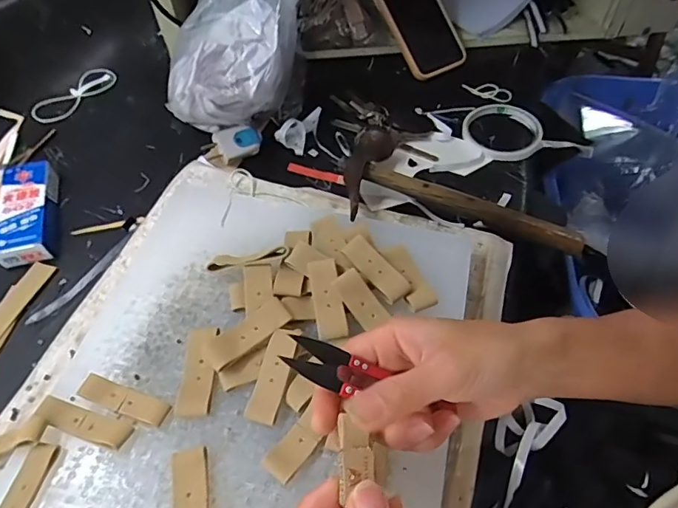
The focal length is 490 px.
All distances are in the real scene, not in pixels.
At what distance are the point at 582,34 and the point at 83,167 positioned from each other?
63.9cm

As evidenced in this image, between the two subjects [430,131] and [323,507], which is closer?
[323,507]

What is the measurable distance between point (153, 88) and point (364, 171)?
0.306 m

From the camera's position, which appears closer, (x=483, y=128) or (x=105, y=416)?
(x=105, y=416)

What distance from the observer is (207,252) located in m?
0.403

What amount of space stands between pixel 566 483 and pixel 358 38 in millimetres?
510

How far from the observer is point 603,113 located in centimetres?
70.5

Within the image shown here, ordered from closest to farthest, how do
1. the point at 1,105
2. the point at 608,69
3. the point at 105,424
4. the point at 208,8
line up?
the point at 105,424 → the point at 208,8 → the point at 1,105 → the point at 608,69

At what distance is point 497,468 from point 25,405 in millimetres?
381

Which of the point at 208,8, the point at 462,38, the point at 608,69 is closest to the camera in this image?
the point at 208,8

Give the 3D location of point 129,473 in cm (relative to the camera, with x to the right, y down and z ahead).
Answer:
(-12.5, 13.2, 30.7)

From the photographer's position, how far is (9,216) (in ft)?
1.506

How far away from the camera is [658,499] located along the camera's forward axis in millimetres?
321

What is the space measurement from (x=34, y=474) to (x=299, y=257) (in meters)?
0.205

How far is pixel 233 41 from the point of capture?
46.8cm

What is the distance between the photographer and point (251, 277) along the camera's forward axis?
0.371 metres

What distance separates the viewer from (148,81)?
1.997 ft

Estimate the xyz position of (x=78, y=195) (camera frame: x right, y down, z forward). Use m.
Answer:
(-0.251, -0.057, 0.503)

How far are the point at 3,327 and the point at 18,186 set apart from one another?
0.448ft

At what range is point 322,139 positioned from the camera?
1.761 feet

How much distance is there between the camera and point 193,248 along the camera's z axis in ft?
1.327

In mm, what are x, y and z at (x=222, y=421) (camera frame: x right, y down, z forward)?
(-74, 107, 323)

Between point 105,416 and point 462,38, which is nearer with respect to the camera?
point 105,416
